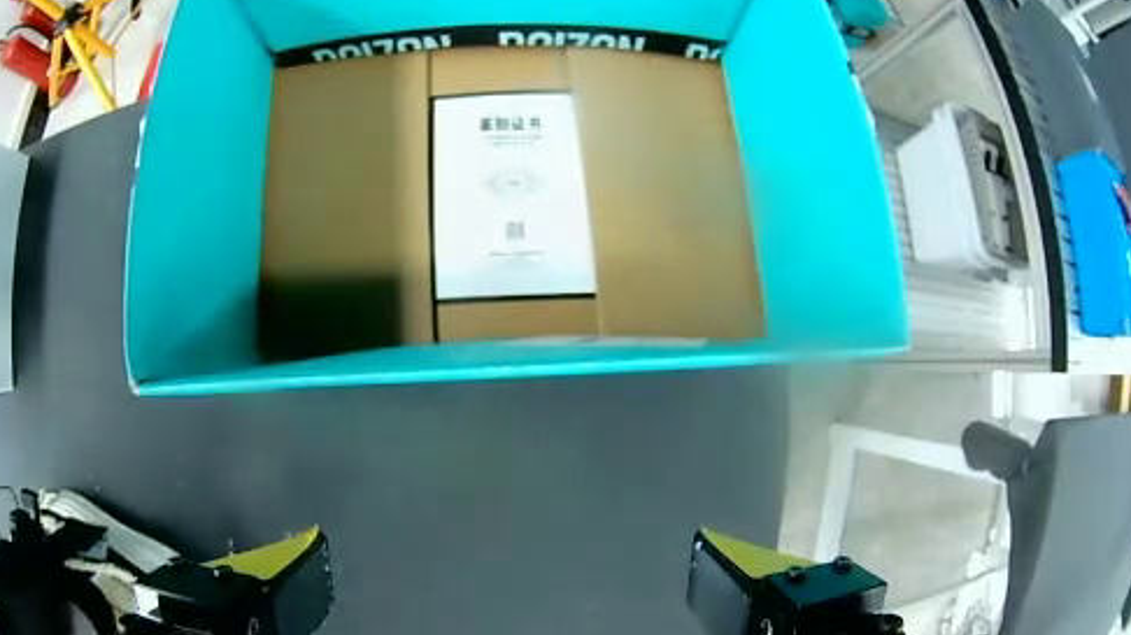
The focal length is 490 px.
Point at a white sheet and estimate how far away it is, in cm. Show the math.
Pixel: (515, 201)
Edge pixels: (431, 200), (585, 192)
Size in the image = sqrt((585 - 431)^2 + (200 - 192)^2) = 154 px
Physical size ≈ 11.3 cm
Depth = focal length * physical size / size in the image = 490 * 11.3 / 154 = 36.0 cm
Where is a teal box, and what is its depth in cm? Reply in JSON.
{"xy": [185, 215], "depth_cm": 23.7}
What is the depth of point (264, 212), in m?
0.34
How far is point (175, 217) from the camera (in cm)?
22.8
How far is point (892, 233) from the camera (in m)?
0.20
